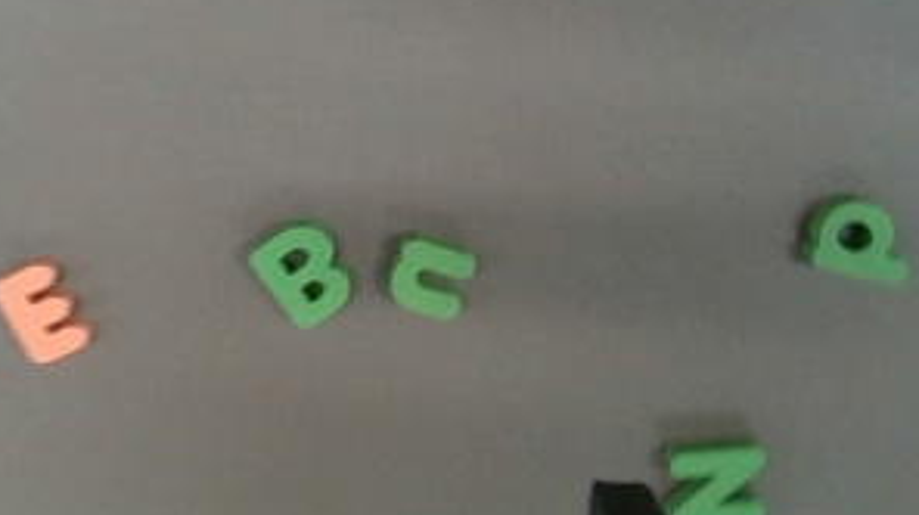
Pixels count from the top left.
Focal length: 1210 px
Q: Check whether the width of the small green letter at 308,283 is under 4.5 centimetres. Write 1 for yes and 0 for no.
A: 1
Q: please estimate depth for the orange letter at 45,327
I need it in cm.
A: 39.1 centimetres
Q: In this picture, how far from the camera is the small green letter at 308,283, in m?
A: 0.394 metres
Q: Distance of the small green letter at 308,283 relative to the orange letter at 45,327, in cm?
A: 8.7 centimetres
